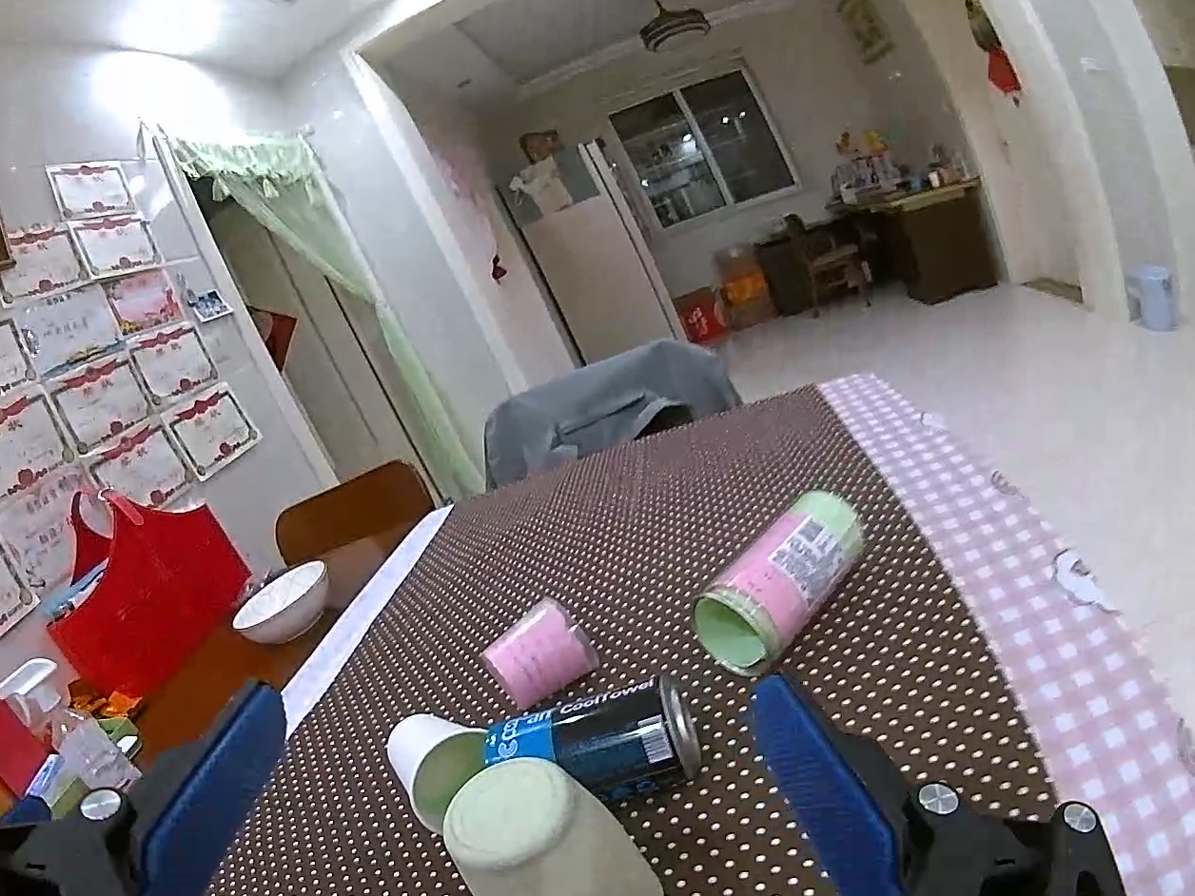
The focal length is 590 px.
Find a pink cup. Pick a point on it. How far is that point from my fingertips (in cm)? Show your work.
Where the fingertips would meet: at (525, 676), depth ≈ 12.9 cm
Pink cup: at (545, 650), depth ≈ 41.3 cm
Ahead = object depth - fingertip depth = 41.3 - 12.9 = 28.4 cm
Right of the fingertips ≈ 1.7 cm
Down from the fingertips ≈ 6.0 cm
Distance = √(ahead² + right² + down²) = √(28.4² + 1.7² + 6.0²) = 29.1 cm
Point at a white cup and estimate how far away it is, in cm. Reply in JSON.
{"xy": [551, 865], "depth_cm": 19.7}
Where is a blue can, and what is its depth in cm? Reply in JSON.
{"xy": [624, 744], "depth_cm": 28.7}
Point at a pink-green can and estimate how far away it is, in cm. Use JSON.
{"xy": [756, 607], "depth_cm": 33.1}
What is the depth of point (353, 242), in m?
2.311
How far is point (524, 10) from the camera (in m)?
2.587
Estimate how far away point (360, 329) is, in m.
2.447
